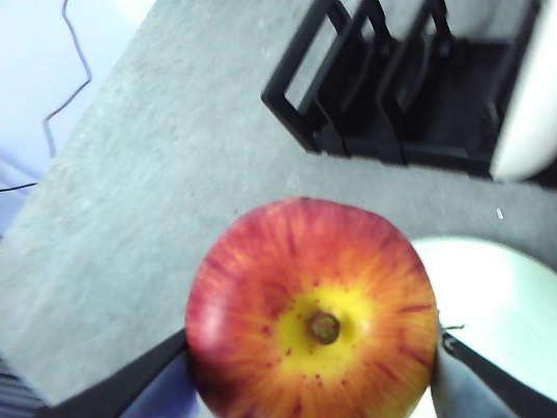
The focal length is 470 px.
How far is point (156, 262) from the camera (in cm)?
48.8
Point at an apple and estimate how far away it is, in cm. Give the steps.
Position in the image: (311, 311)
Edge pixels: (186, 327), (437, 327)
Apparent span = 437 - 186 = 251 px
Actual span: about 6.1 cm
Depth = focal length * actual span / apparent span = 470 * 6.1 / 251 = 11.4 cm
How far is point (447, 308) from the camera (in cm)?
31.4
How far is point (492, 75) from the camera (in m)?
0.37
